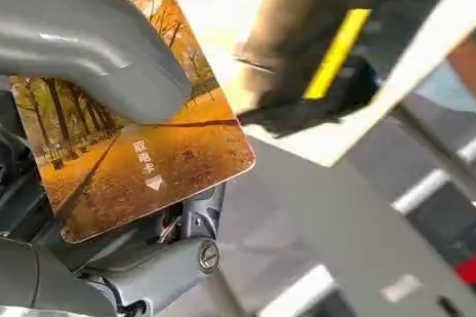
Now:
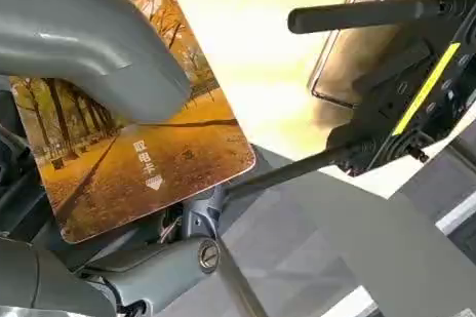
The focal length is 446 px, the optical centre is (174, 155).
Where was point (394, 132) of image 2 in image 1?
[309, 95]
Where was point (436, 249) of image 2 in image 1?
[385, 224]
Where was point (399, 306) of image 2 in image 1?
[348, 273]
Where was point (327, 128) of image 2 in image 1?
[257, 94]
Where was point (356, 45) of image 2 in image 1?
[280, 12]
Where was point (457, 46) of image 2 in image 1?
[367, 12]
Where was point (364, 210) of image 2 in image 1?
[320, 183]
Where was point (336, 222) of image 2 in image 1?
[294, 194]
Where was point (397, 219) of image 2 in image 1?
[350, 191]
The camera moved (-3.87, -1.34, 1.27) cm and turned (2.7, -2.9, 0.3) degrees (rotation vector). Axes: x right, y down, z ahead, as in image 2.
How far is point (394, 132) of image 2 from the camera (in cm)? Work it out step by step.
Match in image 1: (309, 95)
Lens distortion: small
Without the rotation = (309, 95) rotated by (-2.7, 2.9, -0.3) degrees = (333, 115)
Parallax in x = 333 - 394 = -61 px
Pixels from centre = 333 - 174 = 159 px
Depth = (focal length · move right - pixels from centre · move ahead) / parallax = (446 · (-3.87) - 159 · 1.27) / (-61) = (-1726.02 - 201.93) / (-61) = -1927.95 / (-61) = 31.6 cm
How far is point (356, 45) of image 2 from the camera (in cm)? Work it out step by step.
Match in image 1: (280, 12)
Lens distortion: small
Without the rotation = (280, 12) rotated by (-2.7, 2.9, -0.3) degrees = (302, 33)
Parallax in x = 302 - 356 = -54 px
Pixels from centre = 302 - 174 = 128 px
Depth = (focal length · move right - pixels from centre · move ahead) / parallax = (446 · (-3.87) - 128 · 1.27) / (-54) = (-1726.02 - 162.56) / (-54) = -1888.58 / (-54) = 35.0 cm
